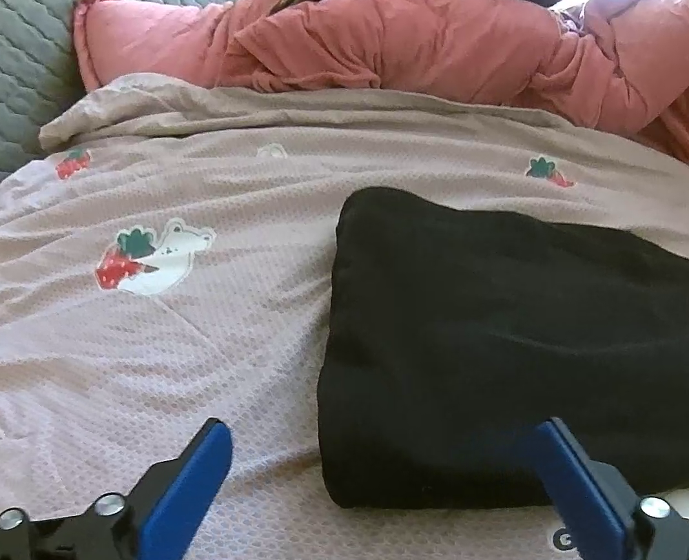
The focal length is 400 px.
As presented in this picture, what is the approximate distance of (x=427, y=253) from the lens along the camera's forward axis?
250 mm

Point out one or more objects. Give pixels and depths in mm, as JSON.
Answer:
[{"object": "rumpled salmon-red duvet", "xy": [510, 48], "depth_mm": 436}, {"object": "folded black garment", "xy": [543, 351], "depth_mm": 188}]

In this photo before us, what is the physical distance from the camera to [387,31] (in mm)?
440

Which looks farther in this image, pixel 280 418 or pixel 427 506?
pixel 280 418

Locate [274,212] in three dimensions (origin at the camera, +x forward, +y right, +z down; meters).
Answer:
(0.326, -0.058, -0.057)

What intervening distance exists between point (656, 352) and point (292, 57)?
50.0 cm

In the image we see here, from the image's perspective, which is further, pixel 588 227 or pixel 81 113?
pixel 81 113

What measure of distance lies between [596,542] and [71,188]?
19.38 inches

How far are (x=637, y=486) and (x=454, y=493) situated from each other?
101mm

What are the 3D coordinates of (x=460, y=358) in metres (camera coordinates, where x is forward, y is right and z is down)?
(0.194, 0.059, 0.040)

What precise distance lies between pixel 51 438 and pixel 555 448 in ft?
0.771

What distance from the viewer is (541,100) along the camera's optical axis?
48.5 cm

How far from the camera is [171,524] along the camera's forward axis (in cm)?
6.3

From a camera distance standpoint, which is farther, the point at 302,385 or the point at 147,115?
the point at 147,115

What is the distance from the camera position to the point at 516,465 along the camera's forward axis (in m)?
0.139

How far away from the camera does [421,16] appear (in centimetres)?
44.4

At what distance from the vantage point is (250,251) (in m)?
0.290

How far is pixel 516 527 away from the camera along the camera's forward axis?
137 millimetres
